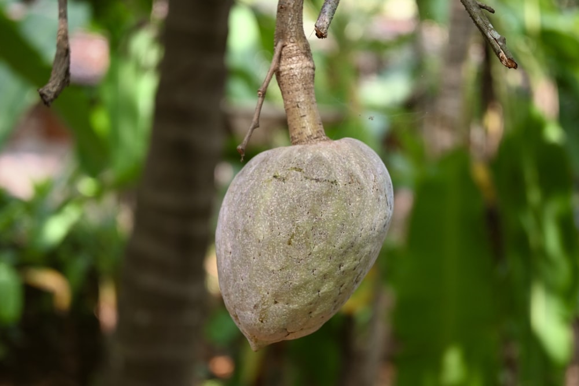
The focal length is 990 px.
Query: What would you say the width of the greenish fruit skin seen at (x=300, y=235) is? Round it.
Result: approx. 3 inches
Query: For this image, determine the depth of the small branch fork seen at (x=261, y=97). Round it.
Result: approx. 19 inches
Query: Tell me how far it is between the small branch fork seen at (x=261, y=97) and the greenish fruit skin seen at (x=300, y=235). Round it.
Result: approx. 3 inches
